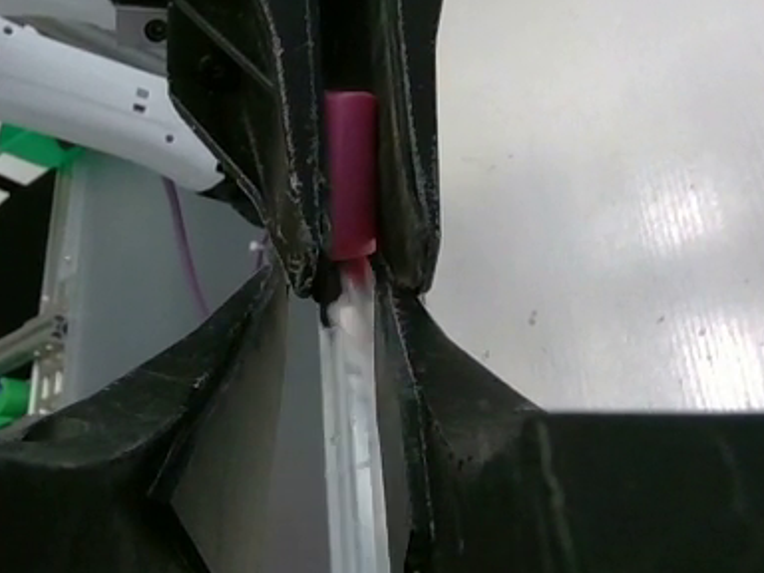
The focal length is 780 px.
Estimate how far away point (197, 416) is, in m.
0.085
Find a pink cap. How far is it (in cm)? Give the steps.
Position in the image: (351, 110)
Edge pixels: (351, 92), (351, 259)
Size in pixels = 259 - 92 = 167 px
Actual size ≈ 2.9 cm
Distance = focal length * actual size / size in pixels = 780 * 2.9 / 167 = 13.5 cm
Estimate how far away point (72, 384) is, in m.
0.881
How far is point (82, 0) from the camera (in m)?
0.316
